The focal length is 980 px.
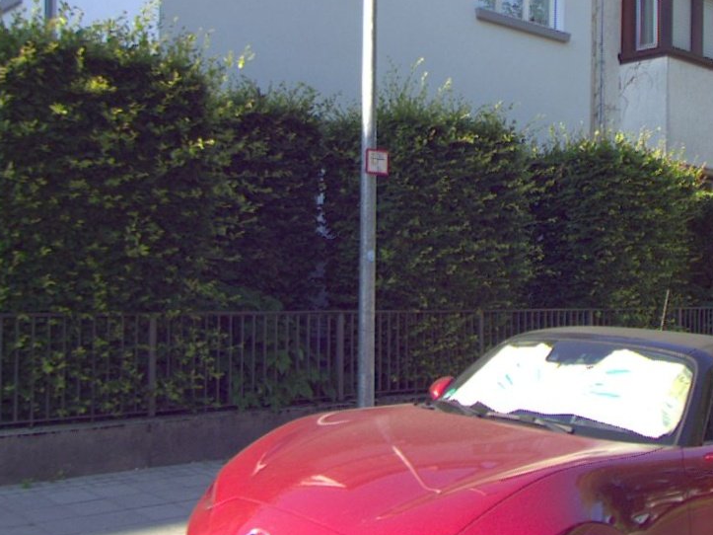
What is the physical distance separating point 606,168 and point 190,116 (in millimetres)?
5678

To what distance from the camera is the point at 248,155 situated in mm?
8741

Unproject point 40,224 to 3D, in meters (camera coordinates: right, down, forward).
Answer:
(-2.13, -0.28, 6.54)

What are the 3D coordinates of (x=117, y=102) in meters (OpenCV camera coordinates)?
(-1.69, -1.12, 6.87)

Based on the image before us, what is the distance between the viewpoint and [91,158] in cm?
668

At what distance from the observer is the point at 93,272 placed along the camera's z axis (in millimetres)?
6776

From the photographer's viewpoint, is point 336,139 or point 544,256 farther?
point 544,256

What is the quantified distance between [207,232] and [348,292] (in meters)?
2.23

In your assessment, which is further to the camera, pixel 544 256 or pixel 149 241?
pixel 544 256

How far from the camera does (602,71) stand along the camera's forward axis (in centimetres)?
1573

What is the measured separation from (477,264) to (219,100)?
9.42ft

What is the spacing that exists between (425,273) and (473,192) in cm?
96

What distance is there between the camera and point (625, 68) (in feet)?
52.6

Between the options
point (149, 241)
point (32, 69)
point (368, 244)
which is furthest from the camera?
point (368, 244)

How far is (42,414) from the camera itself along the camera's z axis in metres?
6.65

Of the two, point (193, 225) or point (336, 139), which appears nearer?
point (193, 225)

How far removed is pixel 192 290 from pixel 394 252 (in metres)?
2.21

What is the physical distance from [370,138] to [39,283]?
3.64 metres

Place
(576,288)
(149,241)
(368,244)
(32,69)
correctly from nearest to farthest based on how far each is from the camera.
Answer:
(32,69)
(149,241)
(368,244)
(576,288)

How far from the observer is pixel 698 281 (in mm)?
13890

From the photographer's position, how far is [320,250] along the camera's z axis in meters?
9.43

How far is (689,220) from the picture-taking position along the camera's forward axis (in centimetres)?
1310

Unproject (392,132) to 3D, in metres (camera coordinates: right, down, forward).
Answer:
(0.33, -1.19, 9.02)
